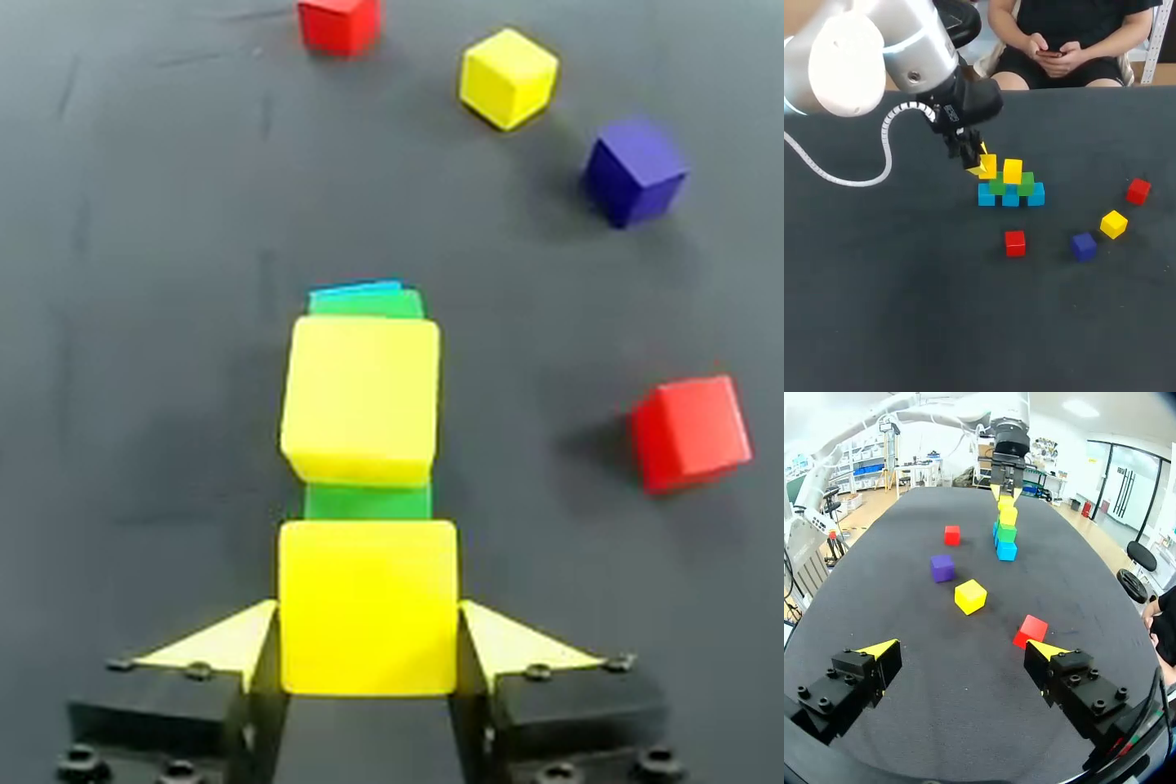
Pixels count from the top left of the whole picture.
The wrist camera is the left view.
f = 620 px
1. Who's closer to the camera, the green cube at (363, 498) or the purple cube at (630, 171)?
The green cube
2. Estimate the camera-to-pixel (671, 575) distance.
19.8 cm
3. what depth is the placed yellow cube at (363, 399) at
12.4 cm
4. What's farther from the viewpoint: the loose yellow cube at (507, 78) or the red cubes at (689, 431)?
The loose yellow cube
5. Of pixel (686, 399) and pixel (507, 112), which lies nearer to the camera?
Pixel (686, 399)
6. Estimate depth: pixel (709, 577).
19.7 cm
